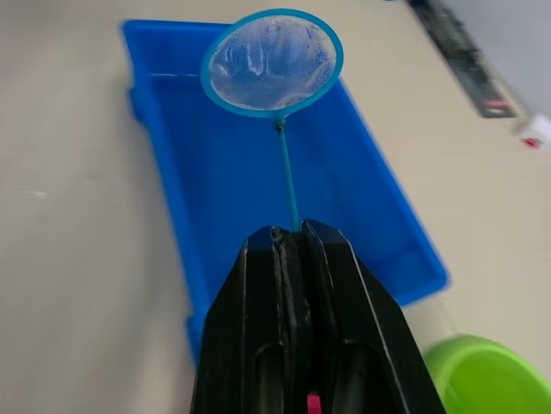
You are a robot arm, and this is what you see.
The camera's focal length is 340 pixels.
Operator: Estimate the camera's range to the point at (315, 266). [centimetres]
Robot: Approx. 6.9 cm.
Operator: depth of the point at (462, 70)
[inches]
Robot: Approx. 23.0 in.
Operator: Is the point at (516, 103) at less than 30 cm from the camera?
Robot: No.
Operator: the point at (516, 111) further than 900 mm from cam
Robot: No.
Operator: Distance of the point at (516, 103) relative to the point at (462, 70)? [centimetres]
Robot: Approx. 11.3 cm.
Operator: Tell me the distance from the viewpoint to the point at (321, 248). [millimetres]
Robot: Approx. 71 mm.
